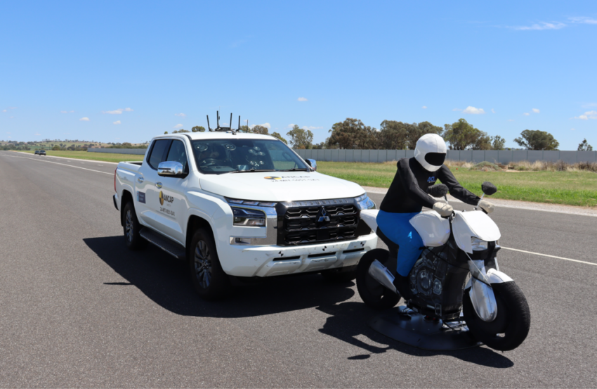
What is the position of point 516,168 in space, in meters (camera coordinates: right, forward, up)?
(22.64, 51.09, 2.70)

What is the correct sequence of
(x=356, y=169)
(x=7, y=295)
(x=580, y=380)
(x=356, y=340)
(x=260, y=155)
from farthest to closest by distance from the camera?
1. (x=356, y=169)
2. (x=260, y=155)
3. (x=7, y=295)
4. (x=356, y=340)
5. (x=580, y=380)

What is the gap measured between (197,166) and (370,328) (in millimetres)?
2888

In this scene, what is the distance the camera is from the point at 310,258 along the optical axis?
16.5 ft

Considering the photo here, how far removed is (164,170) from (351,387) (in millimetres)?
3517

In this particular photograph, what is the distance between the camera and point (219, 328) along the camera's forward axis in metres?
4.66

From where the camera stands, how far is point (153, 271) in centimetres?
673

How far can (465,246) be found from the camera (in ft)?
12.9

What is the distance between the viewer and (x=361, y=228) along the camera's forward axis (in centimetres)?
543

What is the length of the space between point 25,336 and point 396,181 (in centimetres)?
369

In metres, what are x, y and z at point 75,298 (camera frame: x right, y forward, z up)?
(-2.50, 5.51, -1.16)

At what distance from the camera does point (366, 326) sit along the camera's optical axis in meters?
4.73

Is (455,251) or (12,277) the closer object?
(455,251)

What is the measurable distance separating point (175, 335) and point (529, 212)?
12147mm

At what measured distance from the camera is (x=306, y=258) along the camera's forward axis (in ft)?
16.4

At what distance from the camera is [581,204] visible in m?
16.4

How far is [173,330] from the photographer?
4586 mm

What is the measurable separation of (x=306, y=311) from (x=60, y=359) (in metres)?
2.33

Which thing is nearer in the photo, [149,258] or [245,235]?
[245,235]

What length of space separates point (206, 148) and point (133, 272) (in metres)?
1.99

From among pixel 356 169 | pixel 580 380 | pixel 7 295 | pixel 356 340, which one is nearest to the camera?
pixel 580 380

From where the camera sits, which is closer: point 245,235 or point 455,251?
point 455,251

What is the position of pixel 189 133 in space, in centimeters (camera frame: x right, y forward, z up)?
(-155, 699, 87)
